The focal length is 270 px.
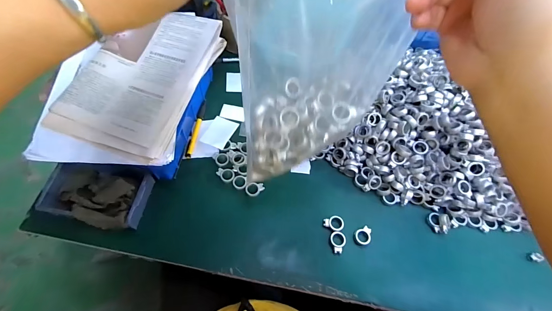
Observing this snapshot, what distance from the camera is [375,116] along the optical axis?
0.530 meters

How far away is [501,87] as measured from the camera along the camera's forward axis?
16.3 cm

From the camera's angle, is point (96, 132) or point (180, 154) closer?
point (96, 132)

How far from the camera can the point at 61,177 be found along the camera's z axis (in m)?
0.435

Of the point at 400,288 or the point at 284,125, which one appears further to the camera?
the point at 400,288

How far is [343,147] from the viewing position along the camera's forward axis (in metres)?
0.526

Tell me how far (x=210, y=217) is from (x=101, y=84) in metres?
0.295

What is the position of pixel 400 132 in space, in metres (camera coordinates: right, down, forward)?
(0.224, -0.042, 0.497)

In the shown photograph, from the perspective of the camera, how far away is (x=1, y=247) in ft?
3.793

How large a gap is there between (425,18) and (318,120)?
0.176 meters

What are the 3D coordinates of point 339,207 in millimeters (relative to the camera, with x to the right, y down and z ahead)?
(113, 94, 494)

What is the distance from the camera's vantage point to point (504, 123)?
0.176 m

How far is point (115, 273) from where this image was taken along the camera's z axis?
1.095 meters

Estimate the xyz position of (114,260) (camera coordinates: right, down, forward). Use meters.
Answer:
(-0.663, 0.430, 1.099)

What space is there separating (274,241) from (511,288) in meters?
0.379

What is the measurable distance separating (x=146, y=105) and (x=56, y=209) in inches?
8.57

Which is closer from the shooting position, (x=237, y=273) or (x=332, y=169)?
(x=237, y=273)

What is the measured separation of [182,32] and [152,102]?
0.486ft

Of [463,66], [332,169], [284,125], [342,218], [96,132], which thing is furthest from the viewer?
[332,169]

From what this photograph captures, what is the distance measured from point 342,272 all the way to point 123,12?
0.444 meters

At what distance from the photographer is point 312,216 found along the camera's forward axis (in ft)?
1.592

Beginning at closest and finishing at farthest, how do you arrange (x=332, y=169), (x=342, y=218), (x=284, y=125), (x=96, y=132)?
(x=284, y=125), (x=96, y=132), (x=342, y=218), (x=332, y=169)

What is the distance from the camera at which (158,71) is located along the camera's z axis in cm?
46.7
